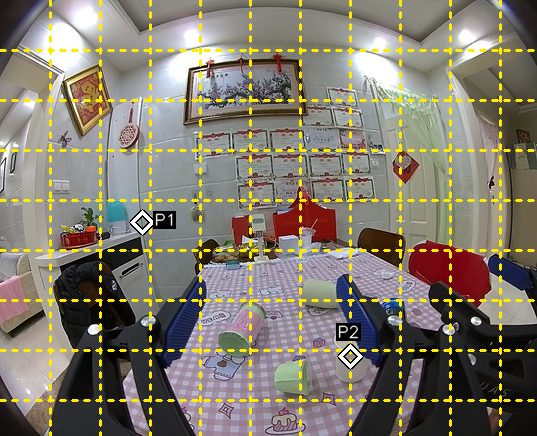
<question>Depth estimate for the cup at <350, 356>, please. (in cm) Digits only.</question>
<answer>24</answer>
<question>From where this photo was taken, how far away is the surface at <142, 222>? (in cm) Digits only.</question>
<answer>146</answer>
